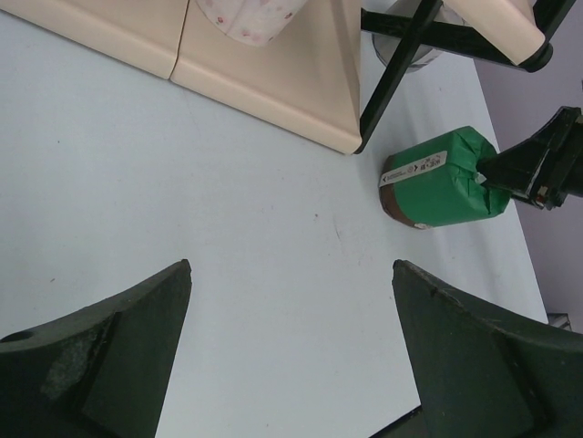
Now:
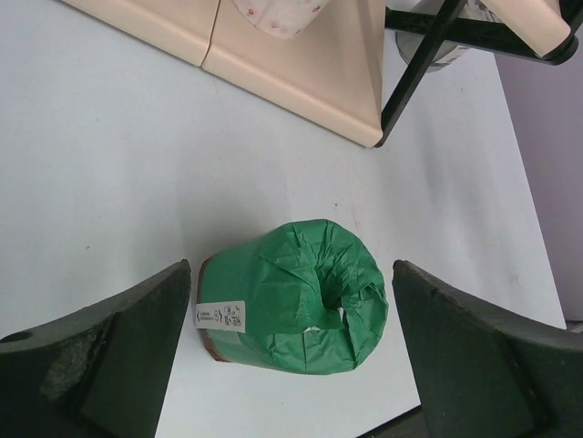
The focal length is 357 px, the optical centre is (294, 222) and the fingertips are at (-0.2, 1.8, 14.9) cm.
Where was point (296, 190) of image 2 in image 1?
[275, 203]
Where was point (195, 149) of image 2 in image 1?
[166, 167]
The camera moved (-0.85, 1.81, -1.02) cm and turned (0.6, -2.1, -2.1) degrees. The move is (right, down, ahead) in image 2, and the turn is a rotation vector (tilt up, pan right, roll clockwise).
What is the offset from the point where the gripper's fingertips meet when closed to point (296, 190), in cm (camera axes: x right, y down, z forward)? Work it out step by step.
Match in image 1: (275, 203)
Lens distortion: small
With the camera's turn undone = (275, 203) rotated by (-0.6, 2.1, 2.1) degrees = (289, 206)
Shift in y = 206 - 190 = 16 px
Pixels from centre = 206 - 222 = -16 px
Depth = (focal length * move down - pixels from centre * move ahead) / shift = (357 * 1.81 - (-16) * (-1.02)) / 16 = (646.17 - 16.32) / 16 = 629.85 / 16 = 39.4 cm
Right of the camera = (x - centre x) * depth / focal length = (296 - 294) * 39.4 / 357 = 0.2 cm
Down from the camera = (y - centre y) * depth / focal length = (190 - 222) * 39.4 / 357 = -3.5 cm
Offset = (right, down, depth) - fingertips = (0.2, -3.5, 39.4) - (-0.2, 1.8, 14.9) = (0.4, -5.3, 24.5) cm
If I closed now, would that point be between the fingertips? no
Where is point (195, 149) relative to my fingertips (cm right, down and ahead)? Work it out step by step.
Match in image 1: (166, 167)
Lens distortion: small
With the camera's turn undone = (166, 167) rotated by (-0.6, 2.1, 2.1) degrees = (183, 167)
Shift in y = 167 - 149 = 18 px
Pixels from centre = 167 - 222 = -55 px
Depth = (focal length * move down - pixels from centre * move ahead) / shift = (357 * 1.81 - (-55) * (-1.02)) / 18 = (646.17 - 56.1) / 18 = 590.07 / 18 = 32.8 cm
Right of the camera = (x - centre x) * depth / focal length = (195 - 294) * 32.8 / 357 = -9.1 cm
Down from the camera = (y - centre y) * depth / focal length = (149 - 222) * 32.8 / 357 = -6.7 cm
Offset = (right, down, depth) - fingertips = (-9.1, -6.7, 32.8) - (-0.2, 1.8, 14.9) = (-8.9, -8.5, 17.9) cm
If I closed now, would that point be between the fingertips? no
